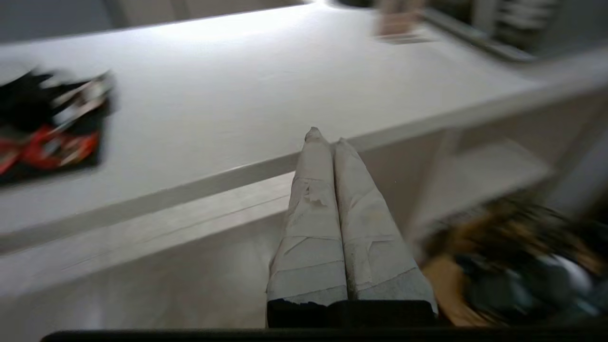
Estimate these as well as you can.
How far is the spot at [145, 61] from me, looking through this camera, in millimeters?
About 602 millimeters.

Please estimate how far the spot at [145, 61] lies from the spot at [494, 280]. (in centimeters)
About 110.6 centimeters.

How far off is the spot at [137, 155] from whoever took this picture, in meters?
About 0.433 meters.

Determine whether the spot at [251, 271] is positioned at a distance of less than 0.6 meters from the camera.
No.

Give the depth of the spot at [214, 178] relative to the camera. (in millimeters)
About 419 millimeters.

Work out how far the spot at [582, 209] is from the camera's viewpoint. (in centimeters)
About 89.5 centimeters.

